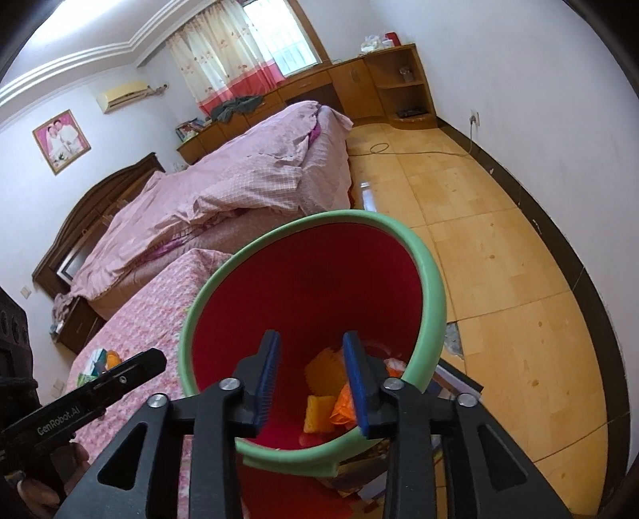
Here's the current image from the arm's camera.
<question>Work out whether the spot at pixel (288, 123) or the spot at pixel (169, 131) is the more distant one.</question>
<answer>Looks like the spot at pixel (169, 131).</answer>
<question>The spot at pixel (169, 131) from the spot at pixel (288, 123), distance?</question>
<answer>It's about 275.6 cm.</answer>
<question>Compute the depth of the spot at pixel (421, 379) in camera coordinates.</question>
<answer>It's 12.2 cm away.</answer>
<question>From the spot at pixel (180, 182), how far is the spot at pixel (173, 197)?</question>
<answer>Approximately 45.2 cm.</answer>
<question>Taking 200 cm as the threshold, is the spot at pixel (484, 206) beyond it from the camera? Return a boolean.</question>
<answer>false</answer>
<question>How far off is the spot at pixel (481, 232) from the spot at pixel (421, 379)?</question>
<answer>Looks like 100.6 cm.</answer>
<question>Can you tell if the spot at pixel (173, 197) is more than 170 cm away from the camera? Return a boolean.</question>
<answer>false</answer>
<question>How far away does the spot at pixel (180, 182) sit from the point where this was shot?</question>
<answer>165.4 cm or so.</answer>
